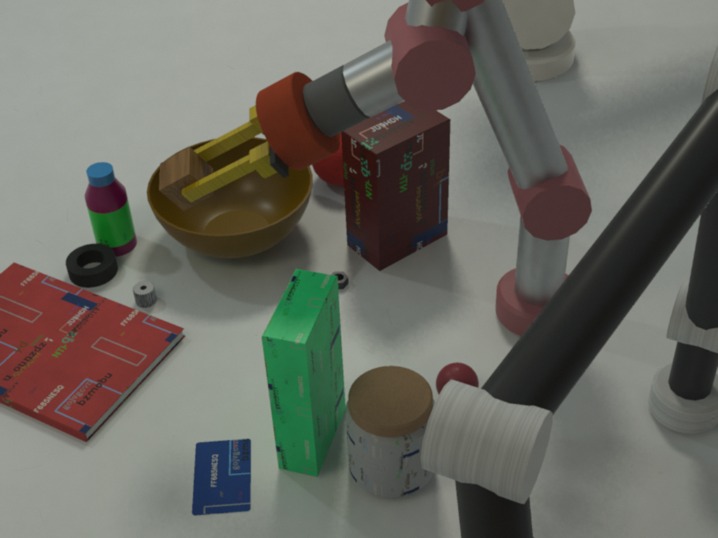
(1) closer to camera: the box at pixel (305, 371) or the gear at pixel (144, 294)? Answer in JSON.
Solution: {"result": "box"}
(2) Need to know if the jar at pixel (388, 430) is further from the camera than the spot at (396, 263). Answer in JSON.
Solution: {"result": false}
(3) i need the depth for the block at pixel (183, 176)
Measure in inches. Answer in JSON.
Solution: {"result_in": 38.9}
